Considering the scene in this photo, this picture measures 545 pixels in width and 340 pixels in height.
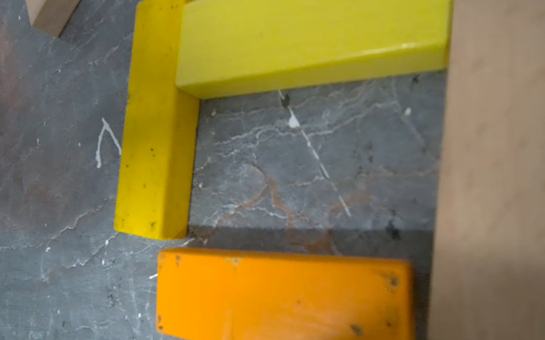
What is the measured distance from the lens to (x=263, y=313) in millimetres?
82

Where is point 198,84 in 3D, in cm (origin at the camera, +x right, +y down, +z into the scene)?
(-2.6, -2.8, 11.3)

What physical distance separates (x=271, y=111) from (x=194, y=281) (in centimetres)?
6.0

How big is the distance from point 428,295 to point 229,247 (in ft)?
0.223

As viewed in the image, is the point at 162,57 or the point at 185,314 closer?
the point at 185,314

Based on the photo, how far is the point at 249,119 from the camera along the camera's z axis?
0.115 meters

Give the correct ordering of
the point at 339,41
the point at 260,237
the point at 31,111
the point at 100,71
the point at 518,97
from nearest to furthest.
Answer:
1. the point at 518,97
2. the point at 339,41
3. the point at 260,237
4. the point at 100,71
5. the point at 31,111

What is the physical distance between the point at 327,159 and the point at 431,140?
1.18 inches

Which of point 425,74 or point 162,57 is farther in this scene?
point 162,57

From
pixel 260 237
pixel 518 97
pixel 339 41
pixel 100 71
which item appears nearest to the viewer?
pixel 518 97

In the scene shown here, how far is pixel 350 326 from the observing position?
70 mm

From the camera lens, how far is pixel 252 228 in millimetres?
107

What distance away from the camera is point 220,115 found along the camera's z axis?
0.123 meters

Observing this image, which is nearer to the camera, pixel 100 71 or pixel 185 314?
pixel 185 314

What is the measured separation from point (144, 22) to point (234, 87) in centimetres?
5.2

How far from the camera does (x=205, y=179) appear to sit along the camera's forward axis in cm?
12.3

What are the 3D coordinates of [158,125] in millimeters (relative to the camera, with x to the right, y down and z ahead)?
(-43, -15, 118)

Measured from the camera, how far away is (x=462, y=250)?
61mm

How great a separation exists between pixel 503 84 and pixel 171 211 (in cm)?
10.6

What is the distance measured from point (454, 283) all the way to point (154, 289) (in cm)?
11.7

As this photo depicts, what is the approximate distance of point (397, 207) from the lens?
82 millimetres

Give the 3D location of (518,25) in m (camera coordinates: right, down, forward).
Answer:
(0.050, -0.027, 0.063)

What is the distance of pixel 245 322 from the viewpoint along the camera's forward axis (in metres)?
0.085
